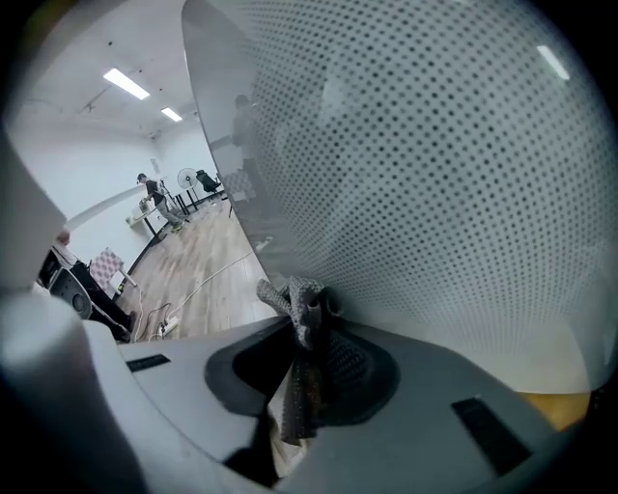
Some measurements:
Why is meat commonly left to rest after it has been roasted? Resting allows the juices to redistribute, so that the meat remains moist when it is carved.
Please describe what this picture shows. A wide-angle view from a gripper shows a knotted grey cloth in front of a large, pale, dotted surface, with a white-walled room in the background.
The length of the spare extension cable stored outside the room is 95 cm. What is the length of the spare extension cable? 95 cm
whats closer to the camera the point at [290, 324] or the point at [230, 252] point at [290, 324]
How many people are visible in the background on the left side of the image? There are two people visible.
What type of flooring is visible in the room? Light wood-look flooring
Tell me the distance from the viewpoint to the point at [210, 187]. Use inches. Just the number. 157.3
The grey cloth located at [301, 314] is how far from the camera (inches)? Just the number. 3.5
Tell me how far into the scene the point at [173, 216] sits, measured from the camera. Use inches. Just the number. 119.9
